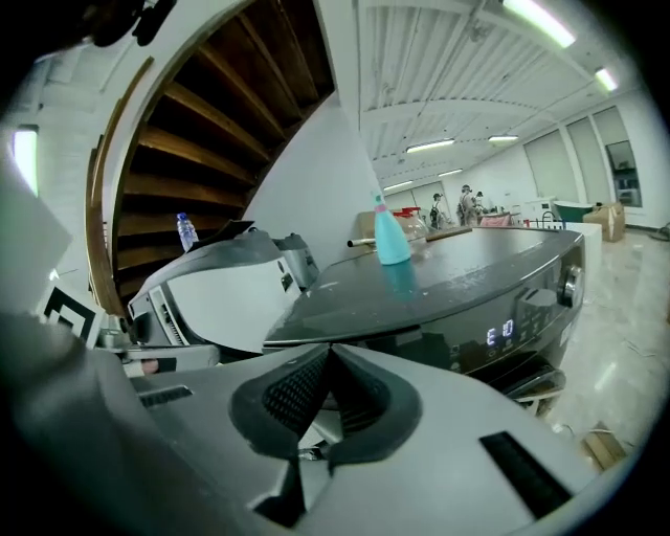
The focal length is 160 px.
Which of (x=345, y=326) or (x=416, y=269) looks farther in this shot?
(x=416, y=269)

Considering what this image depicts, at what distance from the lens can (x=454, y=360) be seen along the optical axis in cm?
13.7

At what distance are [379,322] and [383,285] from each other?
0.359ft

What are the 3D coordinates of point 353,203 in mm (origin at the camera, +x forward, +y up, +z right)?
(1523, 629, 194)

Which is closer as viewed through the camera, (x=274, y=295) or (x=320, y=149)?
(x=274, y=295)

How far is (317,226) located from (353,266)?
3.832ft

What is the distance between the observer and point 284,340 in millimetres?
190

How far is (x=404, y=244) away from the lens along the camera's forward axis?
0.36m

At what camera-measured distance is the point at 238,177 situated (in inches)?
46.99

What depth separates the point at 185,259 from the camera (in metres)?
0.38

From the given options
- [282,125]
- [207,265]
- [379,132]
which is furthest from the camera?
[379,132]

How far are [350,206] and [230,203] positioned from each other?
1187mm

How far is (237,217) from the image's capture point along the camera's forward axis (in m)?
1.56

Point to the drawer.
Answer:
(538, 378)

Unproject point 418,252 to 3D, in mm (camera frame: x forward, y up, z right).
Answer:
(393, 36, 224)

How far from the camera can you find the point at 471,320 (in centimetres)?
13.0

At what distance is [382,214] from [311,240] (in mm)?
1299

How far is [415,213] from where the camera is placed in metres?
0.87
